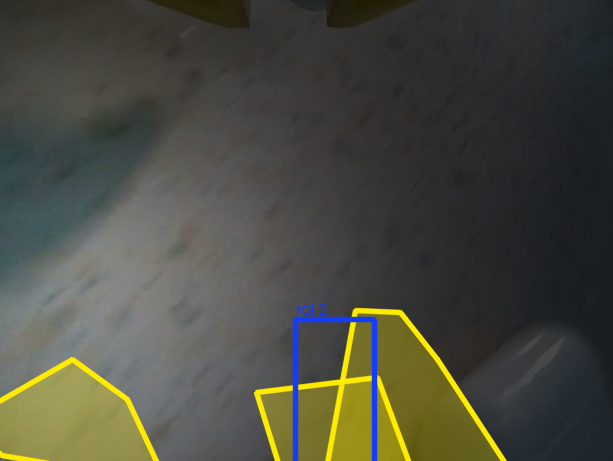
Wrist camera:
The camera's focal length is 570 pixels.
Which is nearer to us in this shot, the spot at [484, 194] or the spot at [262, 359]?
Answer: the spot at [262, 359]
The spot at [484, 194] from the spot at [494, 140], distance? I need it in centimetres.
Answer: ~1.8 centimetres
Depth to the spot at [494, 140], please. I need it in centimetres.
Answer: ~16.1 centimetres
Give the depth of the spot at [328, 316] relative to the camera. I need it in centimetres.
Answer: ~11.4 centimetres
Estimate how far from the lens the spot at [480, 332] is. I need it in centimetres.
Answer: ~14.5 centimetres
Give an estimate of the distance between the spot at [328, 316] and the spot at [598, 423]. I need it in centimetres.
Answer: ~7.3 centimetres
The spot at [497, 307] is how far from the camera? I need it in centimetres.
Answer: ~15.1 centimetres
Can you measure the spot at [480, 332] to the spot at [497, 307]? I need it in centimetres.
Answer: ~1.0 centimetres
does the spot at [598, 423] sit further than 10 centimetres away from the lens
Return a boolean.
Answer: true
